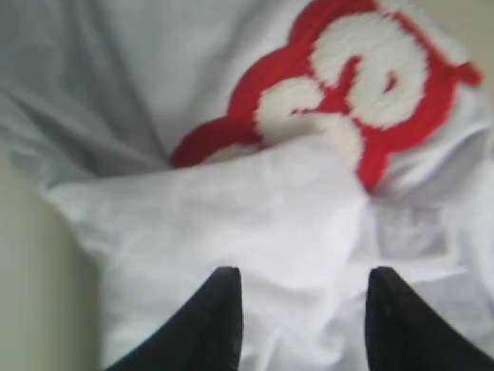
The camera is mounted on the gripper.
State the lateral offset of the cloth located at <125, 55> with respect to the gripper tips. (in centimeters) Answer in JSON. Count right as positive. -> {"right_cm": -7.3}
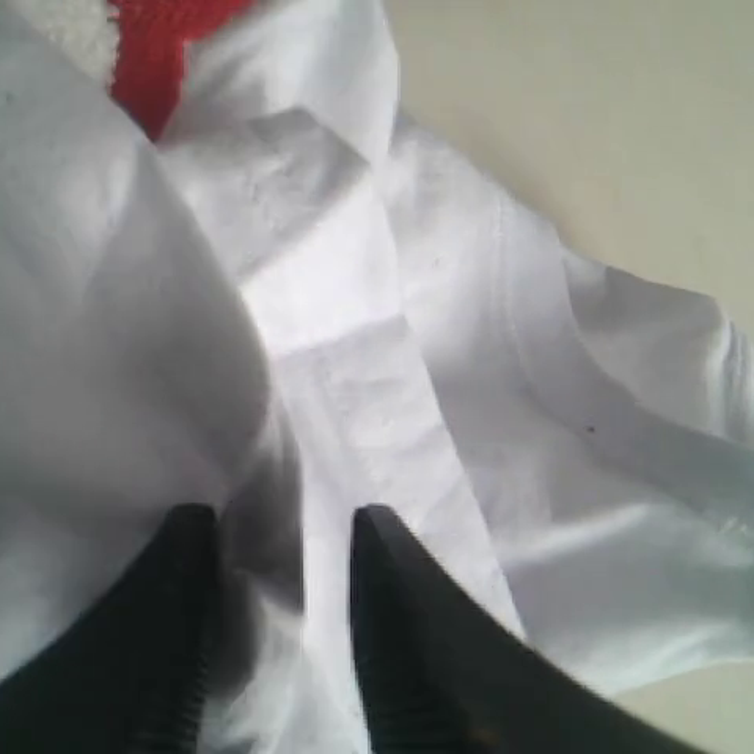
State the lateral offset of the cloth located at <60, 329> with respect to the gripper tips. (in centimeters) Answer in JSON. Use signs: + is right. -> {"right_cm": -3.7}
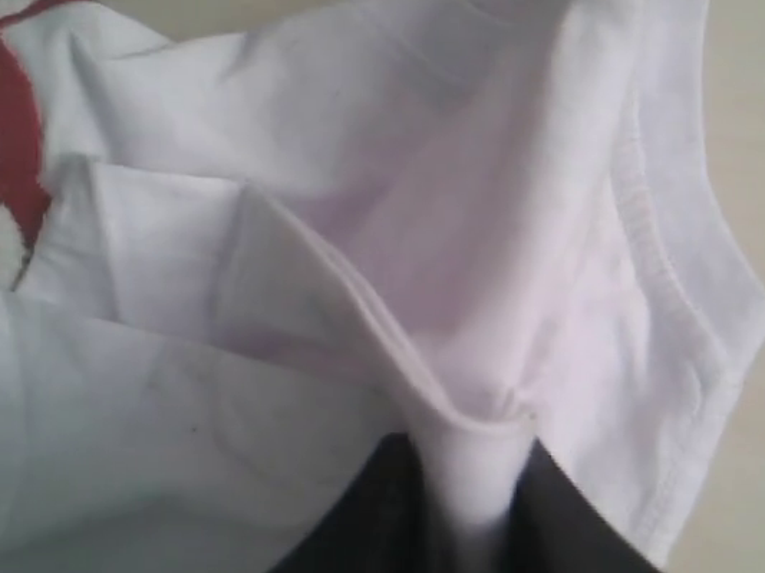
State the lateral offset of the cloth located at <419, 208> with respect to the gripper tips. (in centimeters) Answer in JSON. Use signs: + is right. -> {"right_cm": -1.1}
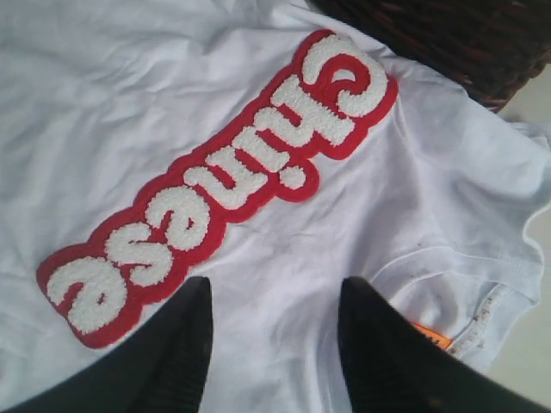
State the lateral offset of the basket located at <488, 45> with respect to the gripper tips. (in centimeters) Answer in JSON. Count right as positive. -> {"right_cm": 15.8}
